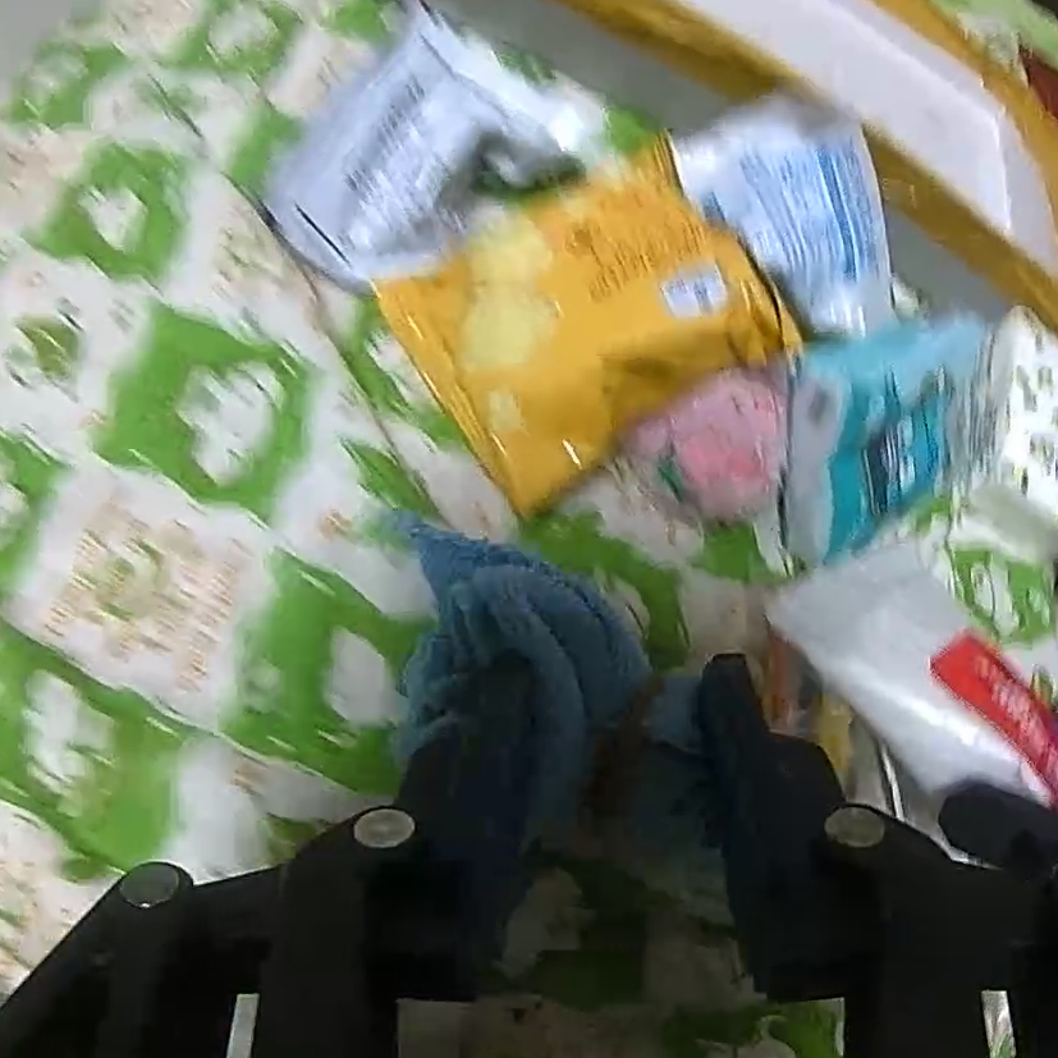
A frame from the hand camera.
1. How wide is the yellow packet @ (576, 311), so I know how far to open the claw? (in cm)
6.9 centimeters
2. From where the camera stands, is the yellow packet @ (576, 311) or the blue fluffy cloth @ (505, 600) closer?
the blue fluffy cloth
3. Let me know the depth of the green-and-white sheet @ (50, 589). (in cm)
11.6 centimeters
